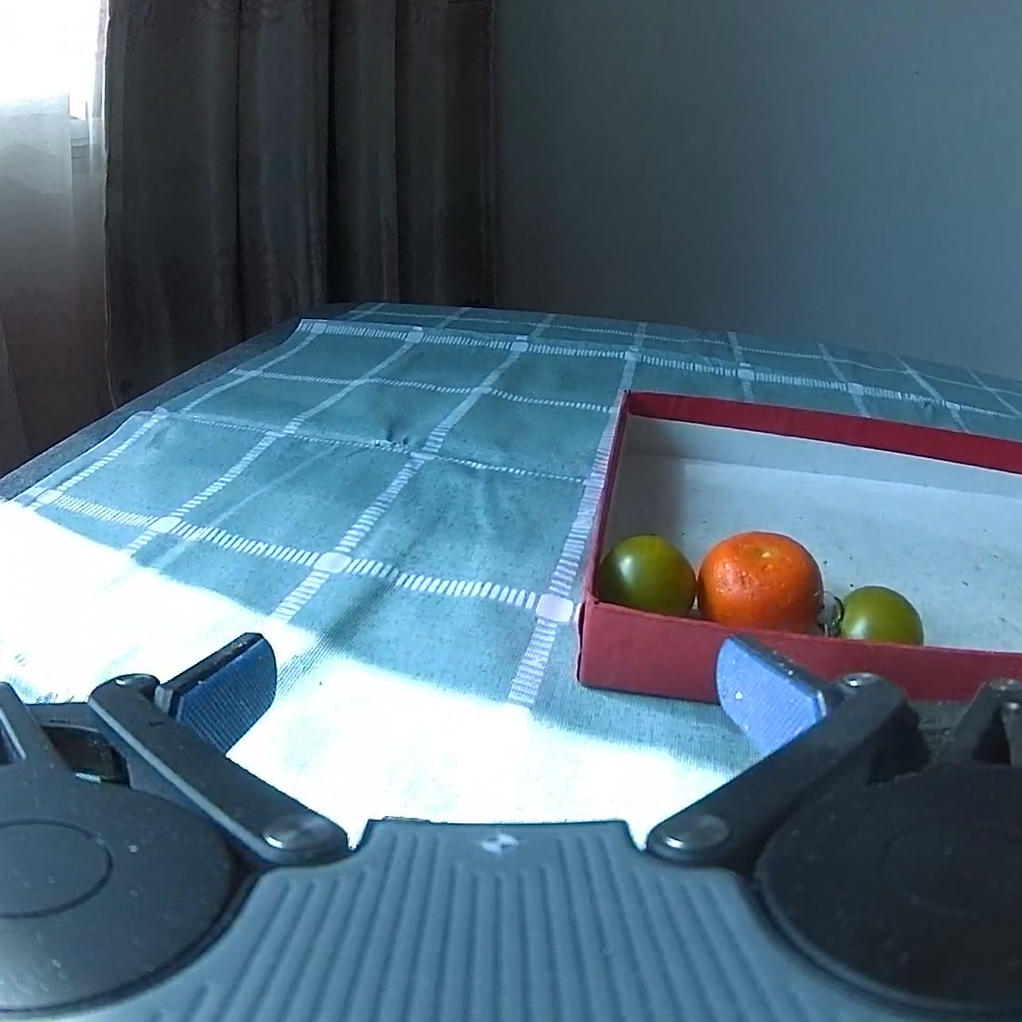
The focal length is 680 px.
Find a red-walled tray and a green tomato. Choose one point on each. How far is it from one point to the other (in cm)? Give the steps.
Red-walled tray: pixel (1019, 491), depth ≈ 30.9 cm
Green tomato: pixel (642, 572), depth ≈ 21.0 cm
Difference across the image ≈ 26.1 cm
Depth difference = 30.9 − 21.0 = 9.9 cm
Distance = √(difference across the image² + depth difference²) = √(26.1² + 9.9²) = 27.9 cm
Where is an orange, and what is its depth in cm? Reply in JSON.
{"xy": [758, 580], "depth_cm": 20.4}
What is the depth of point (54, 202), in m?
0.596
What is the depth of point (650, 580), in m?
0.209
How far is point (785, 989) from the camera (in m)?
0.038
